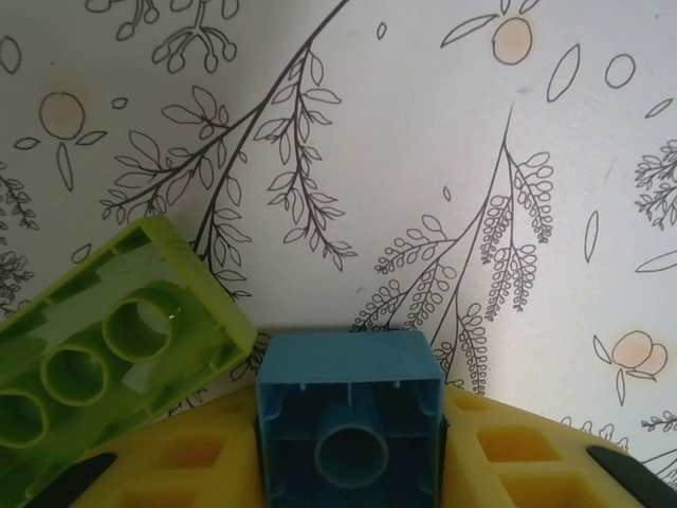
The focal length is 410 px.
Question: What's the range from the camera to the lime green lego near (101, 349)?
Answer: 3.2 inches

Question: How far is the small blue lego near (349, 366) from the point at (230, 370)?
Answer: 1.3 inches

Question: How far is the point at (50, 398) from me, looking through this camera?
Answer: 3.3 inches

